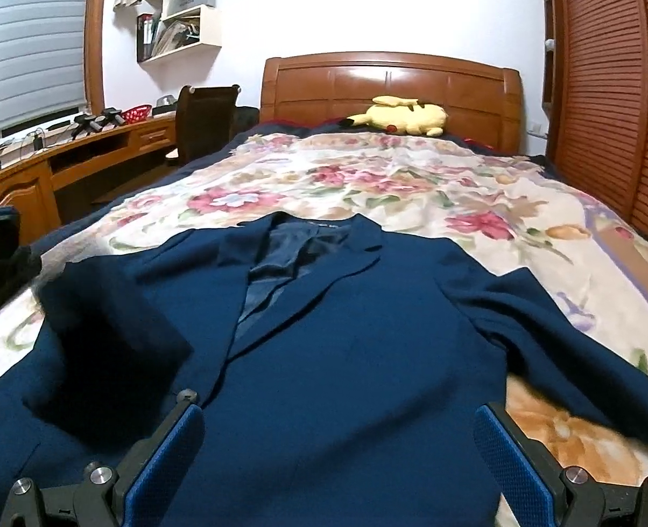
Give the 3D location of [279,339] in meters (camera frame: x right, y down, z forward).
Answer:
(-0.027, 0.044, 0.192)

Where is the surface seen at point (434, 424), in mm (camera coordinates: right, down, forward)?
(52, 76, 138)

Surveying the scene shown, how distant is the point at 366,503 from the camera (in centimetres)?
10.6

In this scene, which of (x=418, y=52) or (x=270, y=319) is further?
(x=418, y=52)

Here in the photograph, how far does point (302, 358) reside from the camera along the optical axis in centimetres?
17.9

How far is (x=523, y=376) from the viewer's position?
0.166 meters

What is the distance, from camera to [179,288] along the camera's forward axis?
0.244 m

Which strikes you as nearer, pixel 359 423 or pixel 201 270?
pixel 359 423

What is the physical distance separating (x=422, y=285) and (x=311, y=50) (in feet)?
5.558

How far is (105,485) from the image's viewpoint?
0.049 metres

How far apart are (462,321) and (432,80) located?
1575 millimetres

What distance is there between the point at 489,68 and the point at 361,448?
175.9cm

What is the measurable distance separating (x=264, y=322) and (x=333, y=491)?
0.379 ft

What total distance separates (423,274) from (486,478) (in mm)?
160

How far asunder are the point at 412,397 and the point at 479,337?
68 mm

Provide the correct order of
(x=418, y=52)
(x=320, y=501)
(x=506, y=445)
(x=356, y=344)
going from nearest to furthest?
(x=506, y=445)
(x=320, y=501)
(x=356, y=344)
(x=418, y=52)

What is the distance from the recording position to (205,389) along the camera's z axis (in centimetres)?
15.6

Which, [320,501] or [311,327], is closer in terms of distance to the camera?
[320,501]

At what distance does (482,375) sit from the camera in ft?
0.535

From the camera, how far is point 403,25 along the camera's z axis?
4.352 ft

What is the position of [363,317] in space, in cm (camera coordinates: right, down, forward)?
(2.4, 3.3, 20.5)

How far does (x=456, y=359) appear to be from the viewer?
0.566ft

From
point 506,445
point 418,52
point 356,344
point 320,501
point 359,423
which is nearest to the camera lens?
point 506,445
